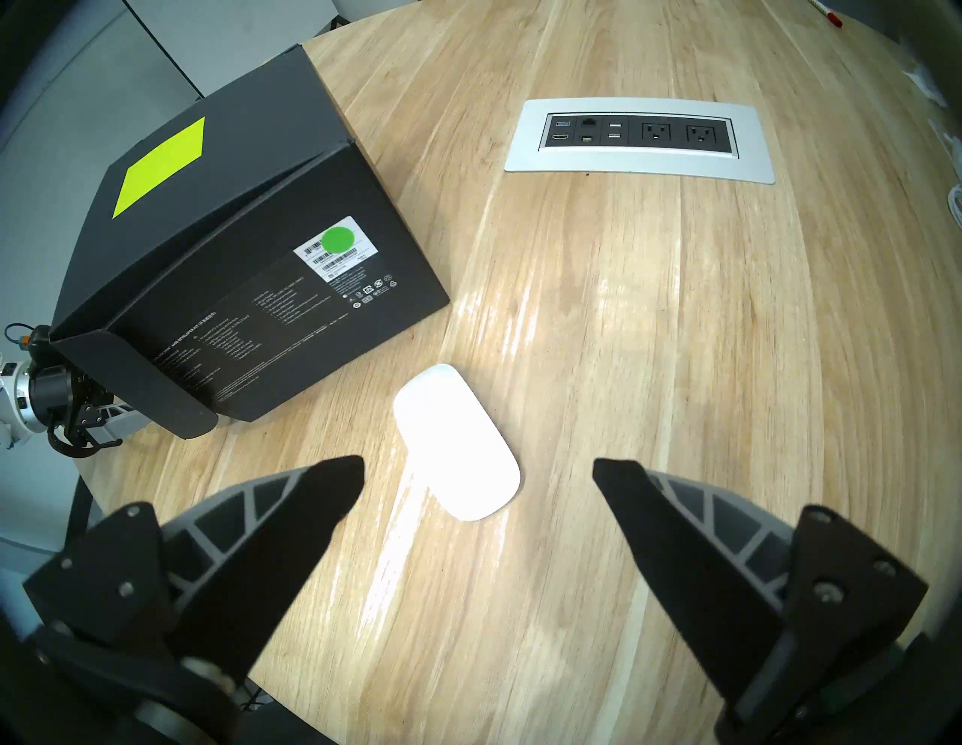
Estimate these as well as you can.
the white mouse aperture needed (cm)	6.6
approx. length of the white mouse (cm)	11.2
depth reading for the black box (cm)	18.0
the yellow-green sticky note z-depth (cm)	20.4
the white mouse z distance from camera (cm)	24.7
